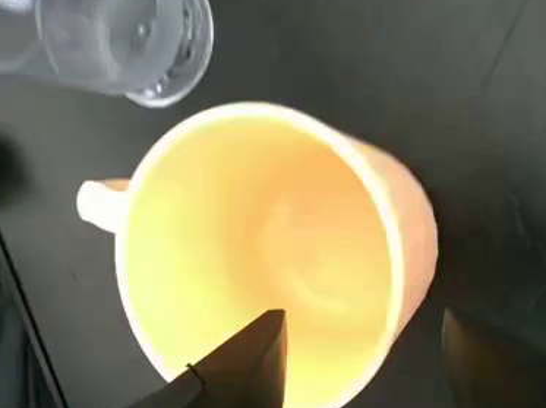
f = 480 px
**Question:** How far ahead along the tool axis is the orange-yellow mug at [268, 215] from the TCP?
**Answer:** approx. 101 millimetres

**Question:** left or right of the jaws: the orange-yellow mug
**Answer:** left

